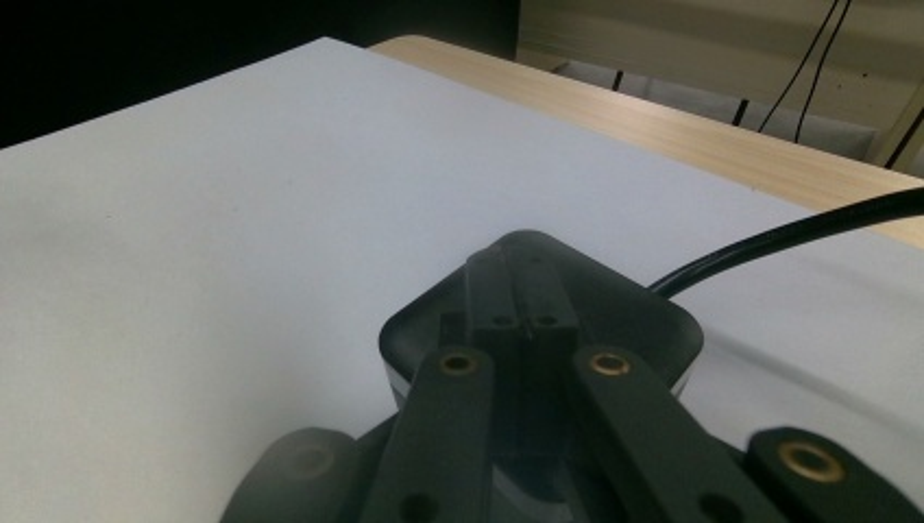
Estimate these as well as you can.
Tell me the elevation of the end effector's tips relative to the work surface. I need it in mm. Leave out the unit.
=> 66
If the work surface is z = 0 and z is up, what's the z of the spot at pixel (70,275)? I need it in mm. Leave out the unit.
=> 0
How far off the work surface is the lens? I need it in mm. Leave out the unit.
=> 148
